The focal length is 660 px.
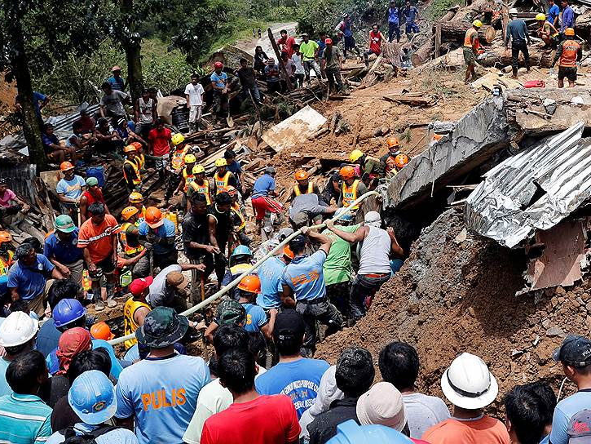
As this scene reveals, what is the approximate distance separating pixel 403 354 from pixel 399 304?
3.14m

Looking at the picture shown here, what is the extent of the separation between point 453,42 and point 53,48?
12330 millimetres

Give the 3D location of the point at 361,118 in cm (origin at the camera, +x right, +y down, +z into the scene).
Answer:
(156, -243, 1557)

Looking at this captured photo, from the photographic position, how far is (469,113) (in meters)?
6.68

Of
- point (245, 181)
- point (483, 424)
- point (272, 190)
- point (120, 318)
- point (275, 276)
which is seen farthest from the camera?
point (245, 181)

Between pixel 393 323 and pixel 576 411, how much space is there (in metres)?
3.30

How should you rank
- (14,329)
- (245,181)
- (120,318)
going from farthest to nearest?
(245,181), (120,318), (14,329)

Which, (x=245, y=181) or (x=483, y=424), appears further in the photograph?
(x=245, y=181)

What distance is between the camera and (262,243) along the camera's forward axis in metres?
11.1

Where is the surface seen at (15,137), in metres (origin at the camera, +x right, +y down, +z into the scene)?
(-6.92, -2.09, 16.44)

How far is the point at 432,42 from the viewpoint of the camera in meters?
22.1

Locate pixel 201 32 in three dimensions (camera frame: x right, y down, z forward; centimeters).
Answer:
(-379, -767, 2678)

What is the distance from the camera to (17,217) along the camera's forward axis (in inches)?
477

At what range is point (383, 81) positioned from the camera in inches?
731

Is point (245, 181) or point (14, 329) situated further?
point (245, 181)

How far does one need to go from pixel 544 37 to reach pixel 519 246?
13402 millimetres

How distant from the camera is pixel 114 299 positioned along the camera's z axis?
9.89 meters

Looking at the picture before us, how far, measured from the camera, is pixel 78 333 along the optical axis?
17.8 ft

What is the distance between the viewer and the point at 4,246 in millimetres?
9626

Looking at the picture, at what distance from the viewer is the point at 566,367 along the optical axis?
13.7ft

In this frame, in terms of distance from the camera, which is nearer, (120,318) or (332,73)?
(120,318)

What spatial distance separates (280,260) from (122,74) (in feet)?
60.8

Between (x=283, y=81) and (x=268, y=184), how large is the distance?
277 inches
